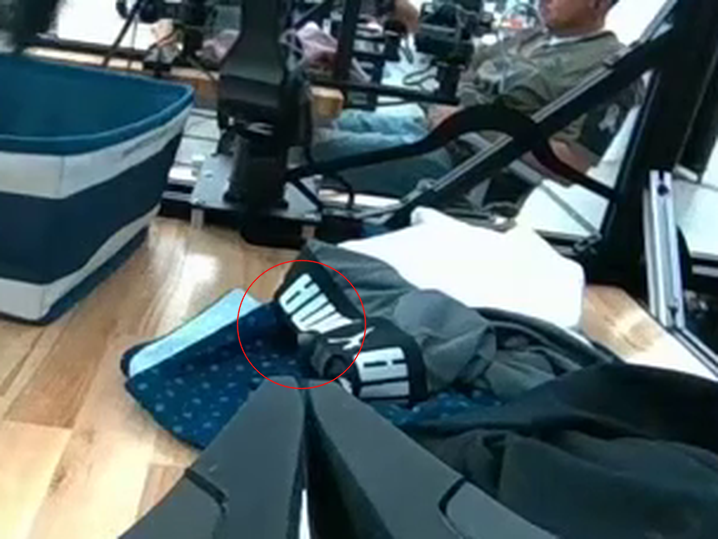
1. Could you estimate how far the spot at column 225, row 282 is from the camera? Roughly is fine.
approx. 64 cm
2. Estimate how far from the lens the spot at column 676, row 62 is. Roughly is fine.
approx. 76 cm
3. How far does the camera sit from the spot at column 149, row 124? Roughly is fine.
approx. 55 cm
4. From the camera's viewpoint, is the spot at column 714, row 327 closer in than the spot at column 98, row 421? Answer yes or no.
no
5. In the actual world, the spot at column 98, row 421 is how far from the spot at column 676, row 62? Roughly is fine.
approx. 62 cm
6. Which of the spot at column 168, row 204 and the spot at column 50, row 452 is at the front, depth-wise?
the spot at column 50, row 452
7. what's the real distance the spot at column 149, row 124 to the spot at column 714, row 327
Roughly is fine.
approx. 62 cm
